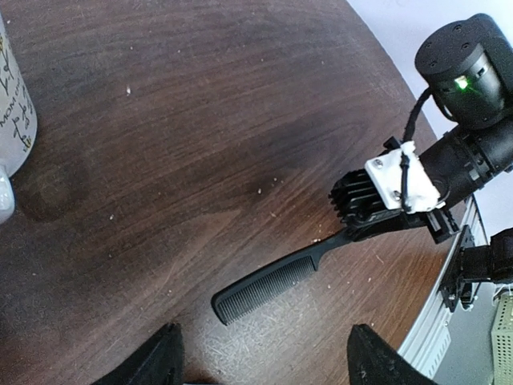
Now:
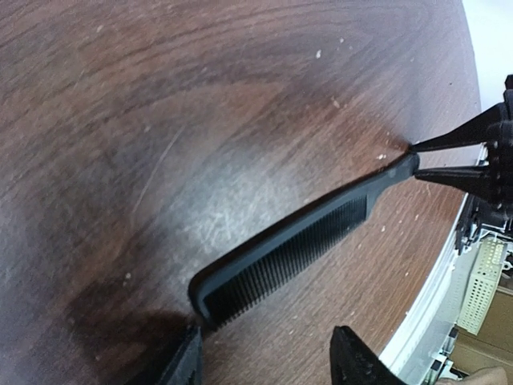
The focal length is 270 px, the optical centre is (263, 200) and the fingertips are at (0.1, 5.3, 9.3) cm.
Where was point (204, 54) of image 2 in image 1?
[201, 202]
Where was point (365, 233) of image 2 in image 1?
[311, 286]
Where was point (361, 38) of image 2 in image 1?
[291, 173]
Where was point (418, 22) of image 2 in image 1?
[348, 141]
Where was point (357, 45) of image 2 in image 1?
[287, 178]
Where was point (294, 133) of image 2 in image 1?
[248, 233]
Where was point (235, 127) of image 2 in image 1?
[216, 232]
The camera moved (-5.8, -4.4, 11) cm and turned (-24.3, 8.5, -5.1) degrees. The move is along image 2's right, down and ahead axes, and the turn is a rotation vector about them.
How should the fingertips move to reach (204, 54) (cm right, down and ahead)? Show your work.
Match in image 1: (201, 202)
Lens distortion: too large to triangulate
Depth ≈ 7.9 cm
Right of the camera ≈ -1.9 cm
Down from the camera ≈ -4.8 cm
Offset = (right, down, depth) − fingertips = (-1.9, -4.8, 7.9) − (0.1, 5.3, 9.3) = (-2.0, -10.1, -1.4) cm
Would closing now pinch that exact spot? no
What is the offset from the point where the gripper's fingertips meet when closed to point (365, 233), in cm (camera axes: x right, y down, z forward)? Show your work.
Match in image 1: (311, 286)
Lens distortion: small
Corrected for the turn = (311, 286) rotated by (24.3, -8.5, 5.1) degrees = (266, 170)
Parallax in x = 266 − 365 = -99 px
Pixels from centre = 266 − 263 = 3 px
Depth = (focal length × move right − pixels from centre × move ahead) ÷ parallax = (270 × (-5.8) − 3 × 11) ÷ (-99) = (-1566 − 33) ÷ (-99) = -1599 ÷ (-99) = 16.2 cm
Right of the camera ≈ 6.4 cm
Down from the camera ≈ 2.1 cm
Offset = (right, down, depth) − fingertips = (6.4, 2.1, 16.2) − (0.1, 5.3, 9.3) = (6.3, -3.2, 6.9) cm
Would closing now pinch that exact spot? no
